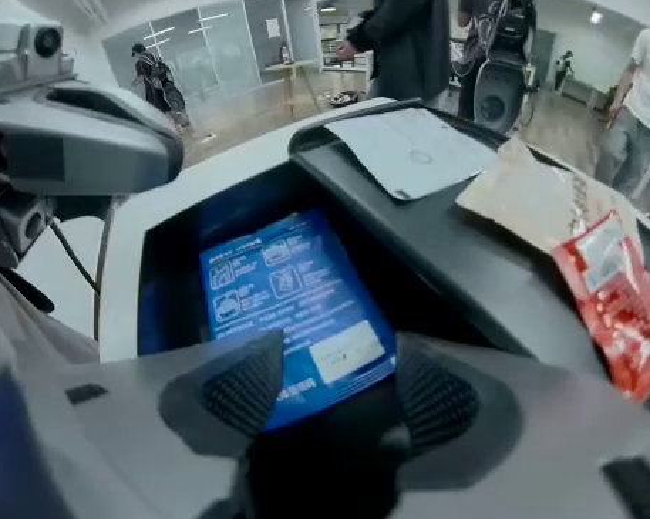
<question>What depth does the camera see the blue packet at x=289, y=297 at, in centimetres?</question>
<answer>12.6</answer>
<question>Check which of the point at x=430, y=142 and the point at x=445, y=233 is farther from the camera.</question>
<answer>point at x=430, y=142</answer>
<question>Which of the point at x=206, y=265 and the point at x=316, y=370 is at the greater distance from the camera?</question>
<answer>point at x=206, y=265</answer>
<question>What's the range from the camera to the point at x=222, y=60, in centimetres?</question>
<answer>300.8</answer>
<question>Depth reading at the point at x=209, y=236, in centimetres?</question>
<answer>14.5</answer>
<question>Estimate depth: the point at x=451, y=162. Give it in centimetres.</question>
<answer>10.2</answer>
<question>Estimate how far the point at x=451, y=162 lies from the blue packet at x=289, y=297 in the physical scene. Give it in centimetres.</question>
<answer>12.3</answer>
<question>Q: distance between the point at x=209, y=236 and the point at x=445, y=233, in centimetres?</question>
<answer>14.7</answer>
